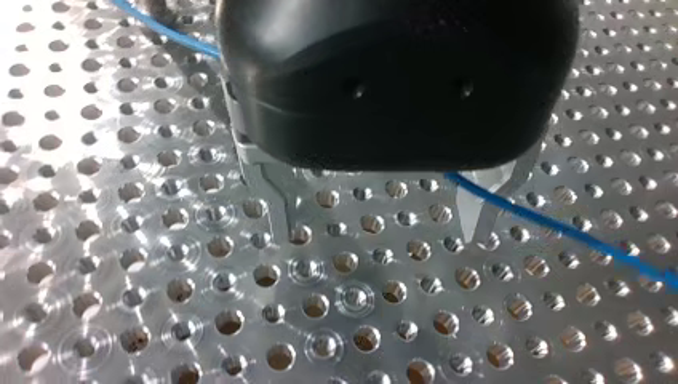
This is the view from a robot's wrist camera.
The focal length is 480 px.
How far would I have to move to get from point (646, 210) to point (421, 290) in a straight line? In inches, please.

Roughly 4.3 in.

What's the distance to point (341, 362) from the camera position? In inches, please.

It's about 6.1 in away.

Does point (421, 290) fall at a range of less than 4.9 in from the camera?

no

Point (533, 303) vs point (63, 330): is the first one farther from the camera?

yes

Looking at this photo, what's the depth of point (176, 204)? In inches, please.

It's roughly 7.1 in from the lens.

